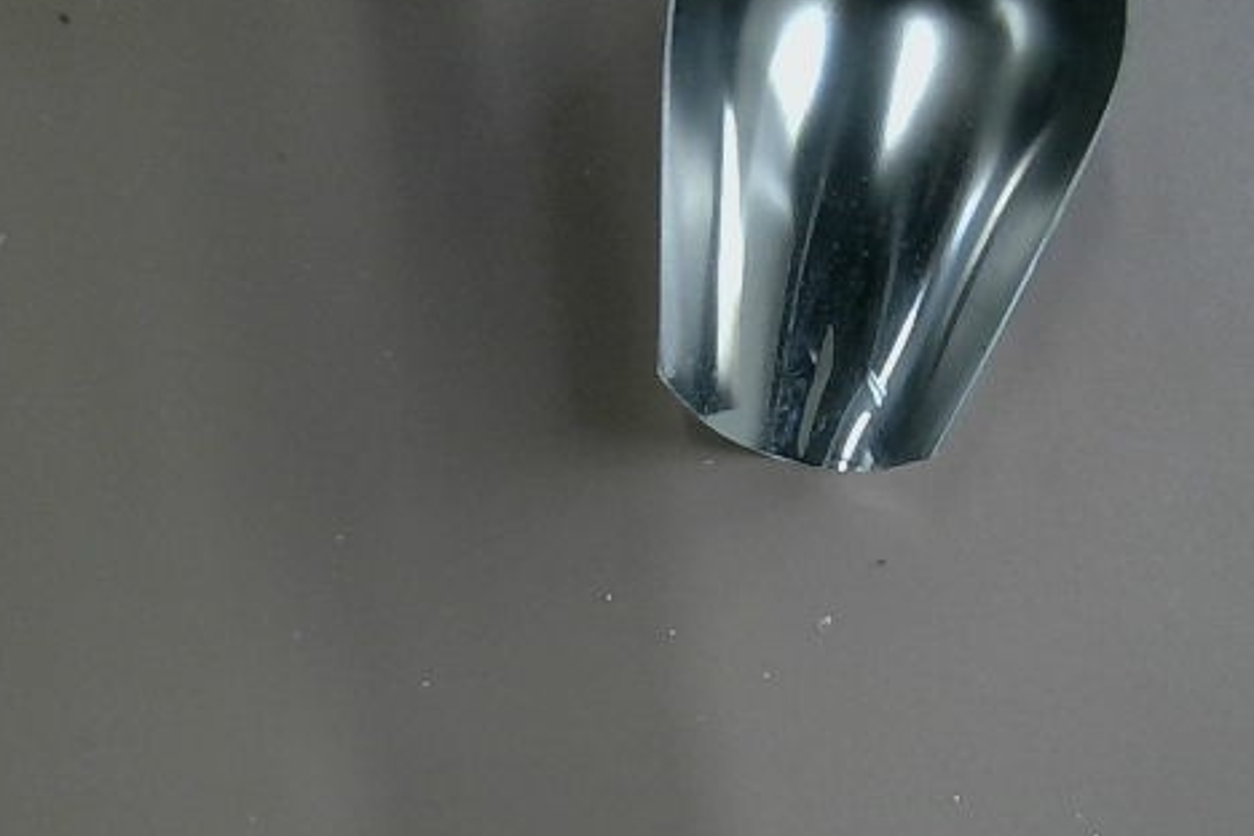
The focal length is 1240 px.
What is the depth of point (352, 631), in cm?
32.4
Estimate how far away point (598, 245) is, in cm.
30.8
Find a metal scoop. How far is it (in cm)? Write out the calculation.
Position in the image: (874, 172)
Endpoints: (659, 190), (1066, 195)
Size in the image = sqrt((1066 - 659)**2 + (195 - 190)**2) = 407 px
Actual size ~ 9.1 cm
Distance from the camera = focal length * actual size / size in the image = 1240 * 9.1 / 407 = 27.7 cm
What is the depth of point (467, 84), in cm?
30.6
